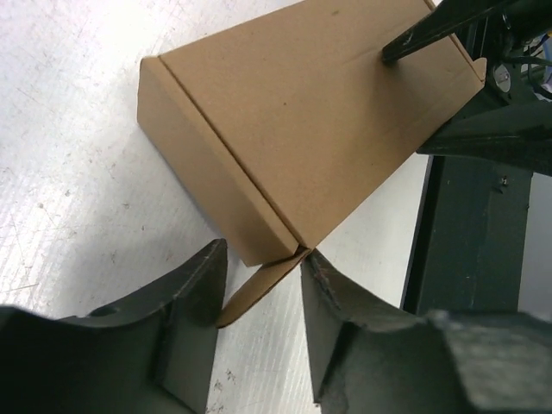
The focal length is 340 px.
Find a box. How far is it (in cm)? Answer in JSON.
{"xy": [279, 116], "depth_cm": 13.9}
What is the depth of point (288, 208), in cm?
13.1
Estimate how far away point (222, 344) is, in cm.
17.6
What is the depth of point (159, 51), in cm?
17.7
